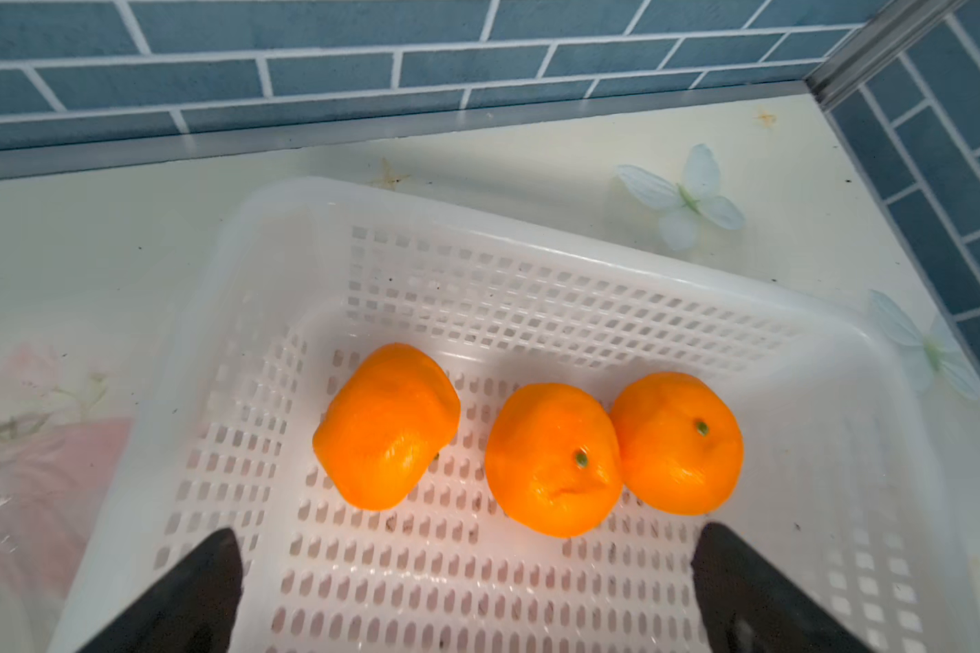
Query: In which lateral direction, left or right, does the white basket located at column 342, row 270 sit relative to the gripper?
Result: left
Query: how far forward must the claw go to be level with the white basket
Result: 158 mm
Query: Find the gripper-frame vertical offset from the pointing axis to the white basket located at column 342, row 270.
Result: down by 25 mm
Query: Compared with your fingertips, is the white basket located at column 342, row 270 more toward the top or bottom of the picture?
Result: top
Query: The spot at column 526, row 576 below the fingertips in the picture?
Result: yes
